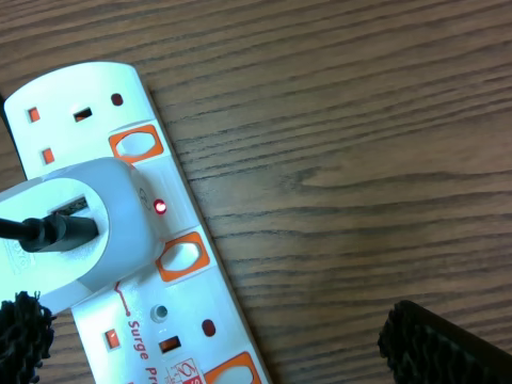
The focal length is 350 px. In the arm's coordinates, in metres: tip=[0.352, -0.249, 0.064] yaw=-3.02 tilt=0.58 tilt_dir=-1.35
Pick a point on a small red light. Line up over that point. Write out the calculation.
Small red light: pixel (161, 208)
Where the gripper would land: (231, 291)
Offset right in the image: about -0.031 m
Offset up in the image: about 0.035 m
Image right, in the arm's axes = (cos(yaw), sin(yaw)) = (cos(-3.02), sin(-3.02)) = (-0.993, -0.121)
Image up, in the arm's axes = (-sin(yaw), cos(yaw)) = (0.121, -0.993)
Move = offset right * image right + offset up * image up = -0.031 * (-0.993, -0.121) + 0.035 * (0.121, -0.993) = (0.035, -0.031) m
New position = tip + move = (0.352, -0.249) + (0.035, -0.031) = (0.387, -0.280) m
Distance to move = sqrt(0.035^2 + (-0.031)^2) = 0.047 m
Lined up before moving (within 0.02 m)? 0.047 >= 0.02, so no
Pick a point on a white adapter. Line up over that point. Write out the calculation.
White adapter: pixel (67, 275)
Where the gripper would land: (231, 291)
Offset right in the image: about -0.052 m
Offset up in the image: about 0.009 m
Image right, in the arm's axes = (cos(yaw), sin(yaw)) = (cos(-3.02), sin(-3.02)) = (-0.993, -0.121)
Image up, in the arm's axes = (-sin(yaw), cos(yaw)) = (0.121, -0.993)
Move = offset right * image right + offset up * image up = -0.052 * (-0.993, -0.121) + 0.009 * (0.121, -0.993) = (0.053, -0.003) m
New position = tip + move = (0.352, -0.249) + (0.053, -0.003) = (0.405, -0.252) m
Distance to move = sqrt(0.053^2 + (-0.003)^2) = 0.053 m
Lined up before moving (within 0.02 m)? 0.053 >= 0.02, so no
